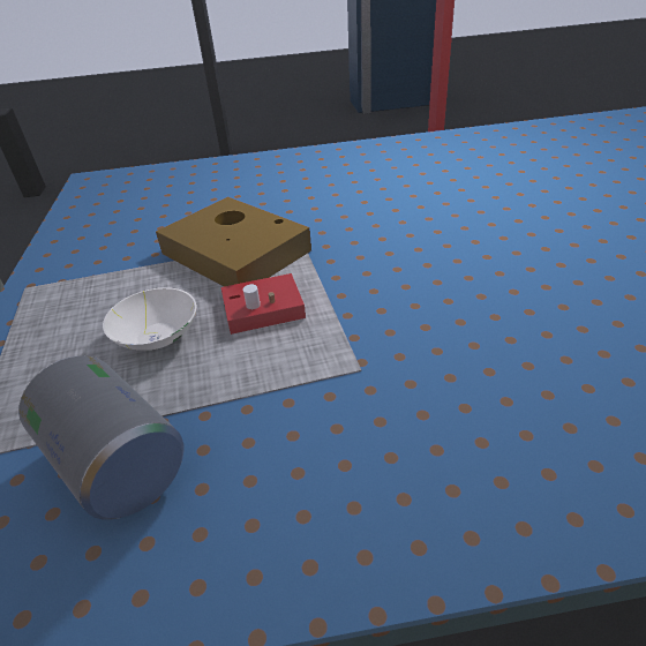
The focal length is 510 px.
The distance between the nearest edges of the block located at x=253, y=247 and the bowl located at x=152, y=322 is 5.3 centimeters.
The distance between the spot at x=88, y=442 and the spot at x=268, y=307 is 22.9 centimeters.
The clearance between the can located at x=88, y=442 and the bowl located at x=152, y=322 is 4.4 centimeters.
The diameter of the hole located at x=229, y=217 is 3.8 centimeters.
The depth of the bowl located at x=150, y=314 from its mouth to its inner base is 2.7 centimeters.
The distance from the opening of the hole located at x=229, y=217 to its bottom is 1.7 centimeters.
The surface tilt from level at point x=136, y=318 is 41 degrees.
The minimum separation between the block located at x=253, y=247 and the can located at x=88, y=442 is 17.2 centimeters.
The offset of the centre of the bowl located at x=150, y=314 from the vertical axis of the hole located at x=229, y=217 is 19.3 centimeters.
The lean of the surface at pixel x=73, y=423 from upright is 67 degrees.
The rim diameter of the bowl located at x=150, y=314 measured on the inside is 8.6 centimeters.
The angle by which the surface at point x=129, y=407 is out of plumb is 59 degrees.
